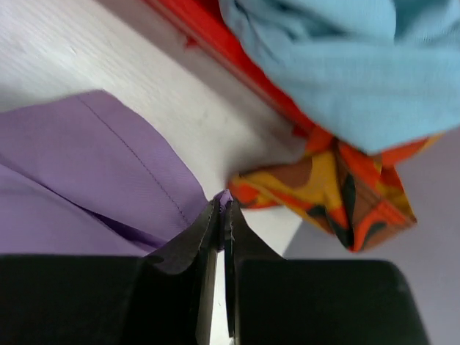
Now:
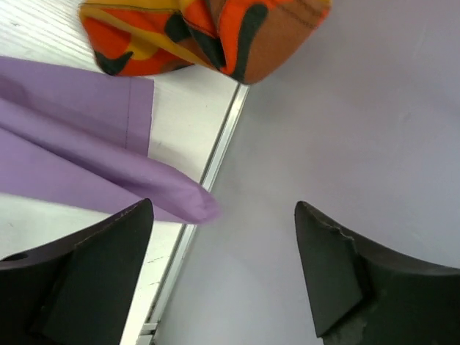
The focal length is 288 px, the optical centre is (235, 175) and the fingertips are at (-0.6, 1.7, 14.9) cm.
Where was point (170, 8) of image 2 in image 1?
[318, 203]
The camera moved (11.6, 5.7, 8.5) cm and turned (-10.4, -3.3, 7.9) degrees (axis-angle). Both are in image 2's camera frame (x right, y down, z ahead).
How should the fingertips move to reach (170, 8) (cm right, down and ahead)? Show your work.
In image 1: (318, 203)
Lens distortion: small
With the camera's turn undone = (318, 203) rotated by (10.4, 3.3, -7.9) degrees = (336, 138)
Shift in x = 336 - 170 = 166 px
Pixels from centre = 336 - 235 = 101 px
Depth = (focal length * move right - pixels from centre * move ahead) / shift = (288 * 11.6 - 101 * 8.5) / 166 = (3340.8 - 858.5) / 166 = 2482.3 / 166 = 15.0 cm
Right of the camera = (x - centre x) * depth / focal length = (170 - 235) * 15.0 / 288 = -3.4 cm
Down from the camera = (y - centre y) * depth / focal length = (8 - 175) * 15.0 / 288 = -8.7 cm
From the fingertips = (right, down, depth) - fingertips = (-3.4, -8.7, 15.0) - (-0.6, 1.7, 14.9) = (-2.8, -10.4, 0.1) cm
Would closing now pinch that exact spot? no
